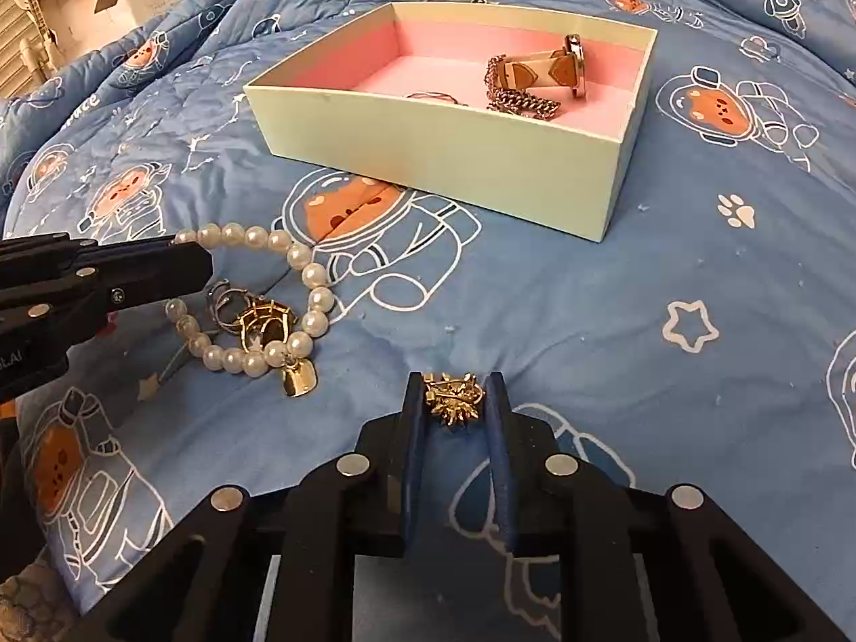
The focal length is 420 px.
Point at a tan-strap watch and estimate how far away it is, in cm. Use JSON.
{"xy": [546, 70], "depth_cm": 20.6}
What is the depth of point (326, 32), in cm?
36.7
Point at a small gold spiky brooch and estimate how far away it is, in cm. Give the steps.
Position in the image: (453, 399)
Endpoints: (453, 378), (453, 426)
Size in the image = 426 − 378 = 48 px
Physical size ≈ 1.4 cm
Distance from the camera = focal length × physical size ÷ size in the image = 420 × 1.4 ÷ 48 = 12.2 cm
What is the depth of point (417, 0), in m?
0.391
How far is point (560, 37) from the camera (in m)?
0.232
